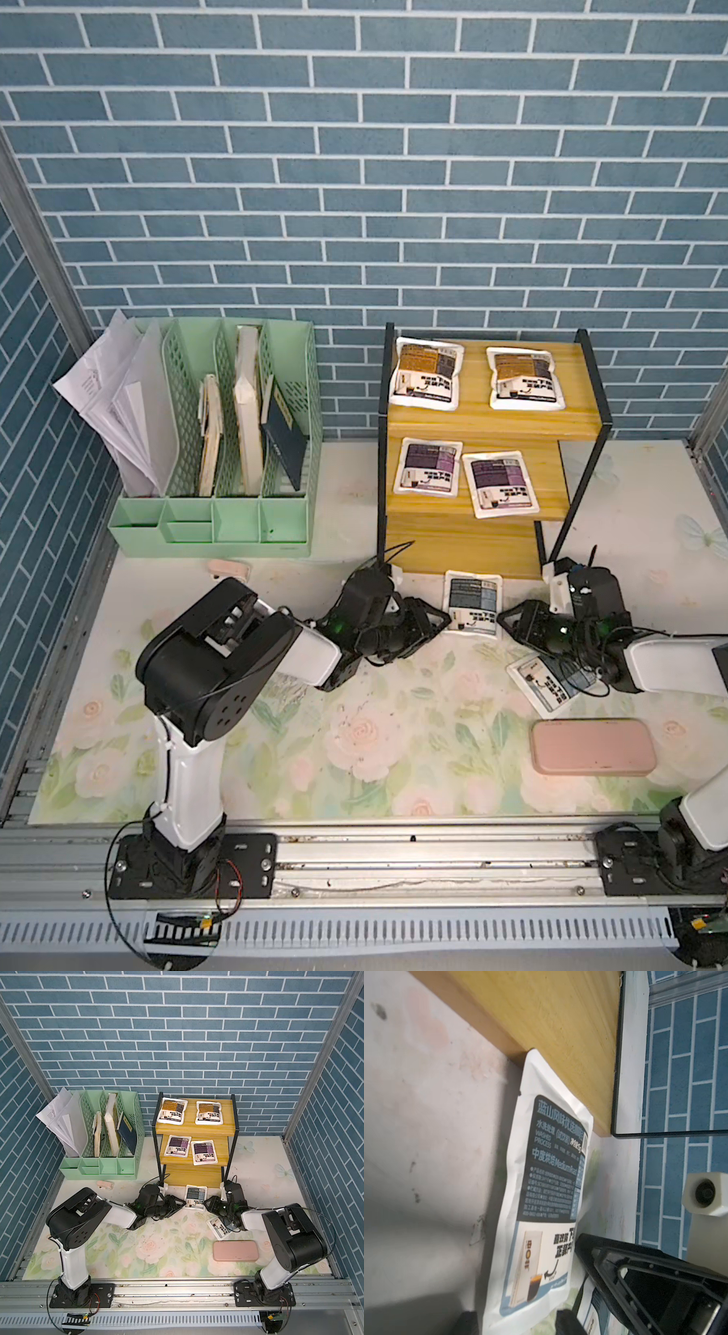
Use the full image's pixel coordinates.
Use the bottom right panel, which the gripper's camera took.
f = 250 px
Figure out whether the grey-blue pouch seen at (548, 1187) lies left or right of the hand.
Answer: With the gripper as reference, the grey-blue pouch seen at (548, 1187) sits to the right.
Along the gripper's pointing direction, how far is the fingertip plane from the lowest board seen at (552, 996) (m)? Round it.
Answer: In the gripper's forward direction, the gap from the tips to the lowest board seen at (552, 996) measures 0.08 meters.
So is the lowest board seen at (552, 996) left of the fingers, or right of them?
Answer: To reach the lowest board seen at (552, 996), the hand has to go right.
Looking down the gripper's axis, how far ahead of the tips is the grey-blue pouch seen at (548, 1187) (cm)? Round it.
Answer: The fingertips would draw even with the grey-blue pouch seen at (548, 1187) after a forward move of 5 centimeters.
